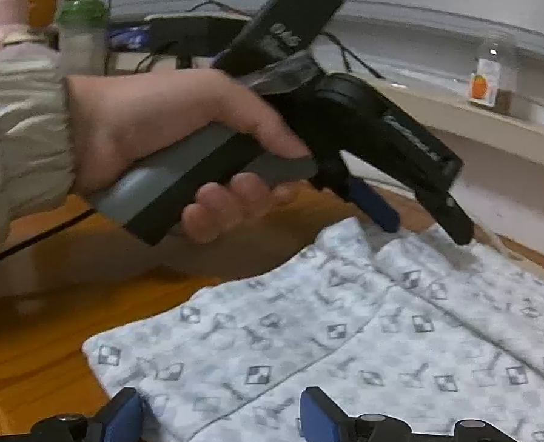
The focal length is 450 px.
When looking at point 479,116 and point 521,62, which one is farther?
point 521,62

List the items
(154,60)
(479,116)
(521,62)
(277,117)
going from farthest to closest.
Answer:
(154,60)
(521,62)
(479,116)
(277,117)

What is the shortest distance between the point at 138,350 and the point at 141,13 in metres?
0.732

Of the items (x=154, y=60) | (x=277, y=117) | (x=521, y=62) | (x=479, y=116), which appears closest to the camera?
(x=277, y=117)

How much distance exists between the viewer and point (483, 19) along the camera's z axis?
0.397 meters

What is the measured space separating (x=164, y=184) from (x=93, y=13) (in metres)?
0.548

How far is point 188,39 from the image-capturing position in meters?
0.540

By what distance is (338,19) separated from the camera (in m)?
0.512

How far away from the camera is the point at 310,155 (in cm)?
24.9

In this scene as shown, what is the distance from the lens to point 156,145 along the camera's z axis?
0.227 meters

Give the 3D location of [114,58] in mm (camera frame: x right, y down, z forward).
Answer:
(-232, -256, 639)

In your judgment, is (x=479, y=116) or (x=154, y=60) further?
(x=154, y=60)

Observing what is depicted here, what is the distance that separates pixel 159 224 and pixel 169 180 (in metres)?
0.023

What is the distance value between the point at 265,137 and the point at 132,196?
0.245 feet

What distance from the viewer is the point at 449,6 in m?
0.416

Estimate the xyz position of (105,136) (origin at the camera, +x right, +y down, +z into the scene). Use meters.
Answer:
(-0.081, -0.044, 0.214)

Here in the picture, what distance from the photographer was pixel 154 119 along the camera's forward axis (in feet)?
0.724

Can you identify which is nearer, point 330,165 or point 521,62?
point 330,165

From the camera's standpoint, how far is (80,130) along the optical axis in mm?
208

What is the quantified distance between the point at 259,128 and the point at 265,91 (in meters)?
0.021

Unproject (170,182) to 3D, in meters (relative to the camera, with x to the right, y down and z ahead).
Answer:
(-0.051, -0.020, 0.227)

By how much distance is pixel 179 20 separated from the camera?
541mm

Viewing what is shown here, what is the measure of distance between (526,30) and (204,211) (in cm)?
36.9
